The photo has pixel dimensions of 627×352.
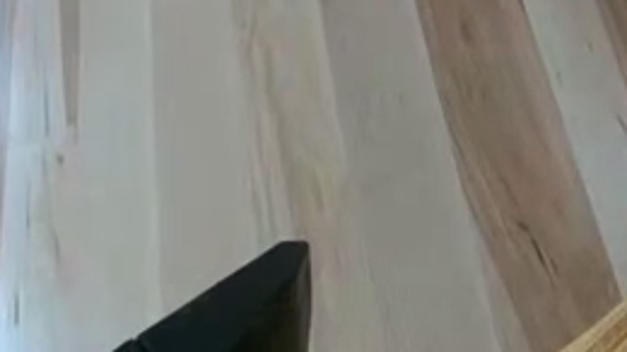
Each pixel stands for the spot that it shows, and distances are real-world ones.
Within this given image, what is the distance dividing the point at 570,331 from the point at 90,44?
0.290 m

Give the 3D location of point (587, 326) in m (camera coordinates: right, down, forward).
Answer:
(0.094, 0.052, 0.260)

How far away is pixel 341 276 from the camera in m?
0.309

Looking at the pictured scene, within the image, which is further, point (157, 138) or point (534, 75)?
point (157, 138)

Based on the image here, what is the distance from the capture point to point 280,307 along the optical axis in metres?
0.087

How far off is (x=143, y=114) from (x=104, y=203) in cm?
4.6

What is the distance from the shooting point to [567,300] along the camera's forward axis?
26.5cm

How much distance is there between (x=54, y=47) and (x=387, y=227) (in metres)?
0.232

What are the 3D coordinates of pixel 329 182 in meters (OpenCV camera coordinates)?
(0.007, 0.002, 0.328)

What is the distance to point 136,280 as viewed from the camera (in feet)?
1.159

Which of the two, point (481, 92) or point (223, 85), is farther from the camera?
point (223, 85)

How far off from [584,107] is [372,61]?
97 millimetres

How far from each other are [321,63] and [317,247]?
0.283ft

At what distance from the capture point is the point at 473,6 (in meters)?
0.329

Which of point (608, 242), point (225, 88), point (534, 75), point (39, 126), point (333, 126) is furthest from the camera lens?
point (39, 126)

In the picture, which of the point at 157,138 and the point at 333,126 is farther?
the point at 157,138

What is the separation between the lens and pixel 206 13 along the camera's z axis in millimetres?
399

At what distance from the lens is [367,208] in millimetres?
315

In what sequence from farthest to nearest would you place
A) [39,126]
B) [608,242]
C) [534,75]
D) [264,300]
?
[39,126]
[534,75]
[608,242]
[264,300]

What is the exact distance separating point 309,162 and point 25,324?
0.493 ft

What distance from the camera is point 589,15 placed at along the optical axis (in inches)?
11.90

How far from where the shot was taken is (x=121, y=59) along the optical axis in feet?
1.353

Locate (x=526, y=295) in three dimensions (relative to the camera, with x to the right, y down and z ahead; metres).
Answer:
(0.076, 0.043, 0.273)
